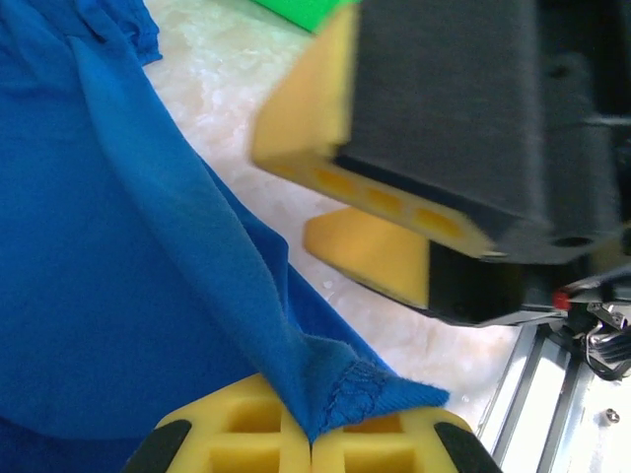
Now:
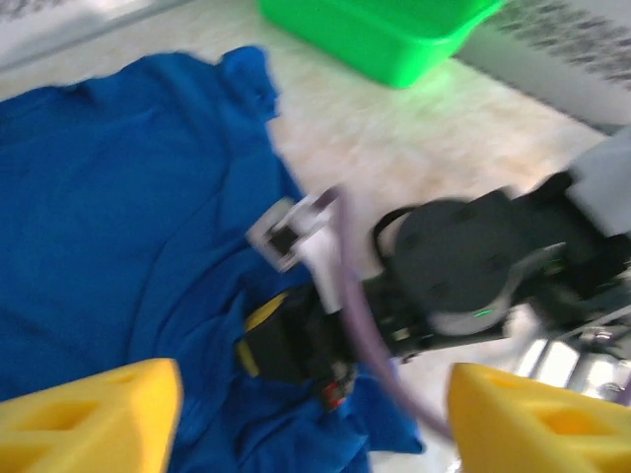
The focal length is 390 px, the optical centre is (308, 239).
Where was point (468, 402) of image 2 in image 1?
on the gripper
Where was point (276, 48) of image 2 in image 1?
out of view
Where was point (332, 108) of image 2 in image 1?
[261, 71]
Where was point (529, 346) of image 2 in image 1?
[511, 368]
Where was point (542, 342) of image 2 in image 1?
[526, 361]
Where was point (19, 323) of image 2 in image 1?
out of view
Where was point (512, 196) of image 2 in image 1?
moved
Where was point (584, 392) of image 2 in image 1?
[579, 425]
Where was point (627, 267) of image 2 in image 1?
moved
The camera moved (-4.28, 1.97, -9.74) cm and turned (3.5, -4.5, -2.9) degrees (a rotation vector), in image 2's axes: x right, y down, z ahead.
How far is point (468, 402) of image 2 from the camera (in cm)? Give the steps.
Same point in image 1: it moves with the camera, so can't triangulate
Depth ≈ 8.3 cm
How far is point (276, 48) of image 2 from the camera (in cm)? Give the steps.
Same point in image 1: out of view, so can't triangulate
Depth ≈ 61.0 cm
